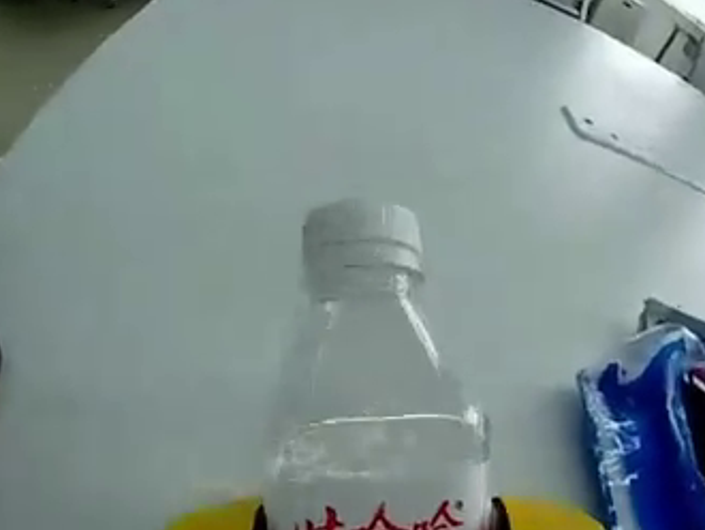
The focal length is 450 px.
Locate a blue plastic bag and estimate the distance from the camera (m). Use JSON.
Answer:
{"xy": [661, 460], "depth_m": 0.157}

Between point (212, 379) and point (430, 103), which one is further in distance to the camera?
point (430, 103)

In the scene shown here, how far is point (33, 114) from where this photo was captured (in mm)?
1342

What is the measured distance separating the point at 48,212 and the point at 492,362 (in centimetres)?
24.5

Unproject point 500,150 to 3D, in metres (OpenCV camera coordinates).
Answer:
(0.114, -0.091, 0.332)

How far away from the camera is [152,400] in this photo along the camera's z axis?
16.1cm

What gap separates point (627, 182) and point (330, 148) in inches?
11.26

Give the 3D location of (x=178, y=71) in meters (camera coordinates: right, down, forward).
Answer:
(-0.134, -0.150, 0.306)

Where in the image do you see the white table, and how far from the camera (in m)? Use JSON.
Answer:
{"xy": [327, 73], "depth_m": 0.344}

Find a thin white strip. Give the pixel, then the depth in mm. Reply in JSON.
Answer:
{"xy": [650, 154], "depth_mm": 435}

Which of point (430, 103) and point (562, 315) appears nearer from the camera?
point (562, 315)

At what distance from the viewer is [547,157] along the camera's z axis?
1.142ft

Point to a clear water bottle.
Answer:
(377, 503)

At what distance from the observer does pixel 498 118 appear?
1.206ft

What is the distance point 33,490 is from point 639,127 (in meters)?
0.668

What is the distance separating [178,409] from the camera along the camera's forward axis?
0.161m

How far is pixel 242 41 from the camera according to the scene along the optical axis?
35.5 cm

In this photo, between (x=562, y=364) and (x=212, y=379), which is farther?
(x=562, y=364)

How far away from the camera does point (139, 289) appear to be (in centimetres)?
19.0

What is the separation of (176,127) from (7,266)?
0.135m

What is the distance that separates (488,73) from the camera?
1.412 ft
